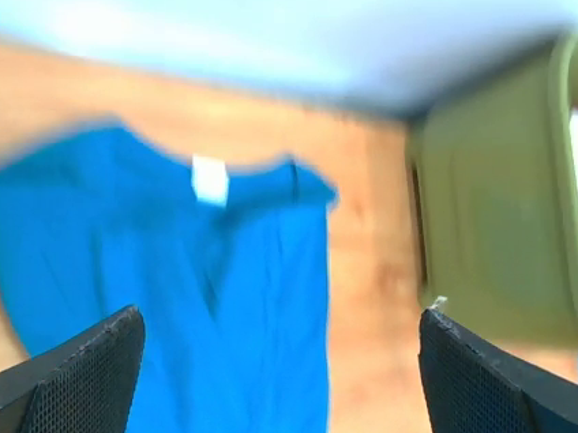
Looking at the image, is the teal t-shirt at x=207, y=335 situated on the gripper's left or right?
left
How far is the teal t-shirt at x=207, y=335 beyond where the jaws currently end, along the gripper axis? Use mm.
approx. 104 millimetres
